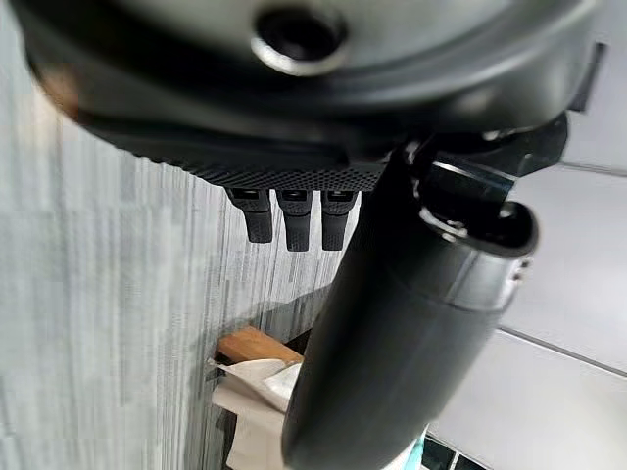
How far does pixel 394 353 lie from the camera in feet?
0.236

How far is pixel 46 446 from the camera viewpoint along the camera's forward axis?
71.2 cm

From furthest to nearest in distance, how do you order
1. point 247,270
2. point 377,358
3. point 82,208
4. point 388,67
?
point 247,270
point 82,208
point 377,358
point 388,67

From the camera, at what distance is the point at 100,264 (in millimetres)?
712

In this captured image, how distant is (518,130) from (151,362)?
1059mm

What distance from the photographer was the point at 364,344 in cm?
7.5

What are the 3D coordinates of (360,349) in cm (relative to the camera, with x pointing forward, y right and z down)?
(7.6, 0.8, 2.6)

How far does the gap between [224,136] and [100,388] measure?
3.291 ft

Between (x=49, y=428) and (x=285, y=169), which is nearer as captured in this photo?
(x=285, y=169)

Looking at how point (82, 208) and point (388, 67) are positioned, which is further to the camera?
point (82, 208)

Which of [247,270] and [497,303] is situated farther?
[247,270]

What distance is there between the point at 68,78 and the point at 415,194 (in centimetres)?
7.1

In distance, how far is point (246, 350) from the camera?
3.457 feet

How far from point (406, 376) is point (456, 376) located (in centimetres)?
1.3

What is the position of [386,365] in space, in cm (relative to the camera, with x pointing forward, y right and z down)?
(7.4, 1.5, 3.0)

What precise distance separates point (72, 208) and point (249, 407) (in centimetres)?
80.8

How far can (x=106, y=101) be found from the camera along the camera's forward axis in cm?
6.0

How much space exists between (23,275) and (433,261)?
845 mm

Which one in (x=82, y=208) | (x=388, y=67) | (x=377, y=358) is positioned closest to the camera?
(x=388, y=67)

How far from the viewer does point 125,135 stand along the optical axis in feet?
0.219

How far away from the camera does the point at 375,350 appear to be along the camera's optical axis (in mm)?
74

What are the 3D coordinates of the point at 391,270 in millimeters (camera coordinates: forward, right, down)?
(65, 14, 5)

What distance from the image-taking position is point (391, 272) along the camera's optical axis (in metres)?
0.065
